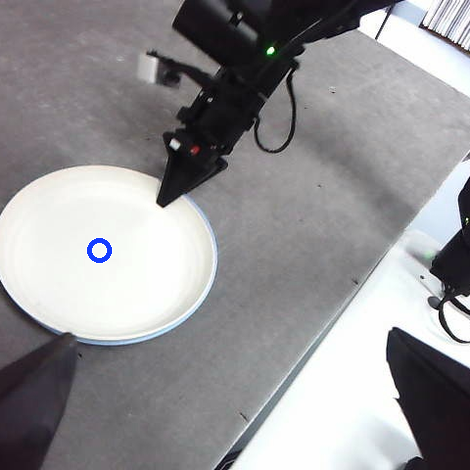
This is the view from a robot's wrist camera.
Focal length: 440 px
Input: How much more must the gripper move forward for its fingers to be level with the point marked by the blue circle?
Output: 332 millimetres
